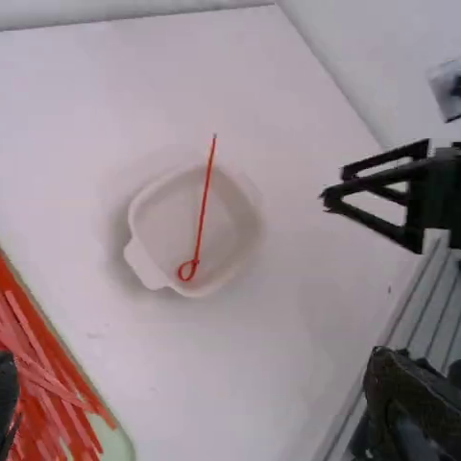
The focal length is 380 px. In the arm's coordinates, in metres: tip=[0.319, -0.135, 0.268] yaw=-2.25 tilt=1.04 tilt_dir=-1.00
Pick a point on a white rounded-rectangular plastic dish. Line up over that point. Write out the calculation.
White rounded-rectangular plastic dish: at (164, 211)
Going straight down, the gripper lands at: (32, 418)
Offset right in the image: about 0.118 m
Offset up in the image: about 0.247 m
Image right, in the arm's axes = (cos(yaw), sin(yaw)) = (cos(-2.25), sin(-2.25)) = (-0.628, -0.778)
Image up, in the arm's axes = (-sin(yaw), cos(yaw)) = (0.778, -0.628)
Move = offset right * image right + offset up * image up = 0.118 * (-0.628, -0.778) + 0.247 * (0.778, -0.628) = (0.118, -0.247) m
New position = tip + move = (0.319, -0.135) + (0.118, -0.247) = (0.437, -0.382) m
Length of the move = sqrt(0.118^2 + (-0.247)^2) = 0.274 m
Lined up already (within 0.02 m)? 0.274 >= 0.02, so no
